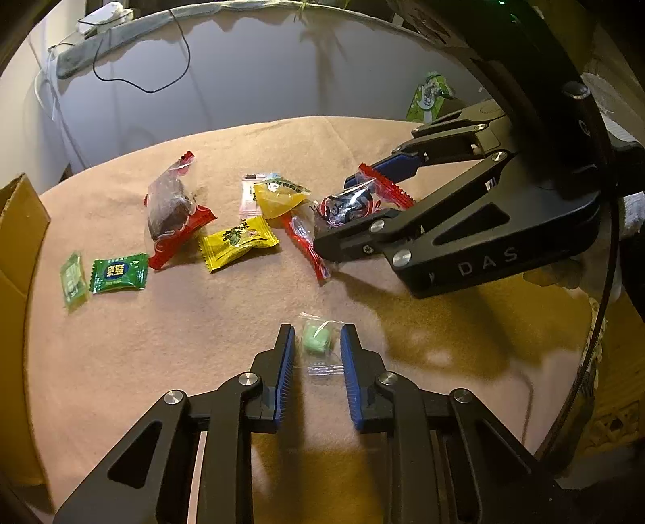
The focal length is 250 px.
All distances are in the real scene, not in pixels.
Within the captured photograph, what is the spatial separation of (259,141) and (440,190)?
199mm

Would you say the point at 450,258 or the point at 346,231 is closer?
the point at 450,258

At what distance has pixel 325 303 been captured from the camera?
140 mm

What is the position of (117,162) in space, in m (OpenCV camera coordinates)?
(-0.212, -0.112, 0.182)

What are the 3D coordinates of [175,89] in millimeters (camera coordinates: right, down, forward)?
(-349, -437, 414)

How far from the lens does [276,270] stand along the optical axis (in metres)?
0.147

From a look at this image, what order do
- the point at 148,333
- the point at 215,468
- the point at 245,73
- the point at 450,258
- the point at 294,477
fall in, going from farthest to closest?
the point at 245,73
the point at 148,333
the point at 294,477
the point at 450,258
the point at 215,468

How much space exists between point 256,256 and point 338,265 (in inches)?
2.01

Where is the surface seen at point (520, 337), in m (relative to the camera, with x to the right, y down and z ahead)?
(0.165, 0.057, 0.146)

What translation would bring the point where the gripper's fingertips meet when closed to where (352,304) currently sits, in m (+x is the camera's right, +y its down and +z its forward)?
(0.020, -0.013, 0.011)

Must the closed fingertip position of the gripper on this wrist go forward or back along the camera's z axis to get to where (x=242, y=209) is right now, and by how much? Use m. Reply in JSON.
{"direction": "forward", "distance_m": 0.035}

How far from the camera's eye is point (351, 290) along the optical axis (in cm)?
14.7

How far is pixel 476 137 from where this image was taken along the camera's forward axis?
0.092 m

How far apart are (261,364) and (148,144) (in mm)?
702

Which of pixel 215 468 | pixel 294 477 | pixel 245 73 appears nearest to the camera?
pixel 215 468

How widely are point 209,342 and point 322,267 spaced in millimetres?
78

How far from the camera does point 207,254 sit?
0.143 metres

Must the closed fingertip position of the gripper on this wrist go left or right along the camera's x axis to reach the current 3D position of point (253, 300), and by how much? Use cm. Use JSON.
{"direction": "left", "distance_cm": 3.5}

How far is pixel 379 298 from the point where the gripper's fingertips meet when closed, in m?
0.045

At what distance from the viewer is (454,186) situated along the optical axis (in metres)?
0.079

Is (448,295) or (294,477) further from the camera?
(448,295)

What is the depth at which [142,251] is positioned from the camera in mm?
136

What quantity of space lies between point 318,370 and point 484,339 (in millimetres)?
120

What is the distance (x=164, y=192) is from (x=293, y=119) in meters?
0.197

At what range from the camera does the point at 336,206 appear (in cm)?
14.2

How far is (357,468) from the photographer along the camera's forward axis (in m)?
0.092

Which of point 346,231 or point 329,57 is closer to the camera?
point 346,231
